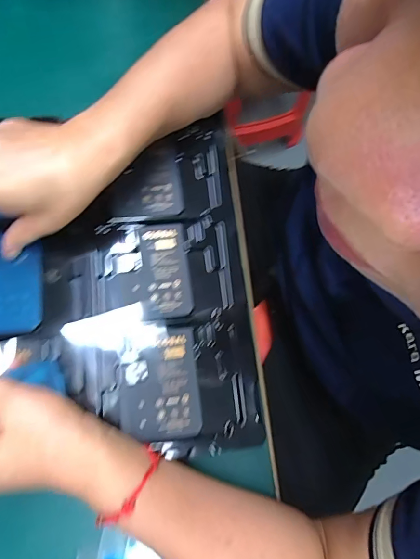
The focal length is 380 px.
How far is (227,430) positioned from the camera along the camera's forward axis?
322 millimetres

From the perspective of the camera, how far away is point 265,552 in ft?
0.846

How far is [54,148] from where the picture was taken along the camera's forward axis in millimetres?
278

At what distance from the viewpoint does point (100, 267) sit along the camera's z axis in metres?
0.345

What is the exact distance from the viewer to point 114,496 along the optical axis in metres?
0.251

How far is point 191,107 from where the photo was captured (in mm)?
351

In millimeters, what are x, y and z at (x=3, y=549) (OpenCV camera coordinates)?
(-206, 270, 377)

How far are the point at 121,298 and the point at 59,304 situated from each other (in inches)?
2.12

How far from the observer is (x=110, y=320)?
329 mm

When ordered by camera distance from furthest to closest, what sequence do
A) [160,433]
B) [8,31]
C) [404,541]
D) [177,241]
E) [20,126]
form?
[8,31] > [177,241] > [160,433] > [20,126] > [404,541]

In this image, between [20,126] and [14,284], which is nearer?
[20,126]

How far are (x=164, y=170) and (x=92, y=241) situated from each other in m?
0.102

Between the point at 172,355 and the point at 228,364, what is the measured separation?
0.166 feet

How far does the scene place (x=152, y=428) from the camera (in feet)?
1.028

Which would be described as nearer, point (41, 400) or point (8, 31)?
point (41, 400)

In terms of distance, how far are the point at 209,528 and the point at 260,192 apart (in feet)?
1.515

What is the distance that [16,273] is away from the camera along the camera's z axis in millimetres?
330

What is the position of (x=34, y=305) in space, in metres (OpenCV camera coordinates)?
(-0.152, 0.023, 0.327)

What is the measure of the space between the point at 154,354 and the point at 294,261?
18.7 centimetres

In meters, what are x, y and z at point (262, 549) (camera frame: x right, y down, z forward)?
(0.036, 0.185, 0.259)

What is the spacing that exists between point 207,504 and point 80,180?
0.843ft

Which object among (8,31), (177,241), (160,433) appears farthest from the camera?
(8,31)
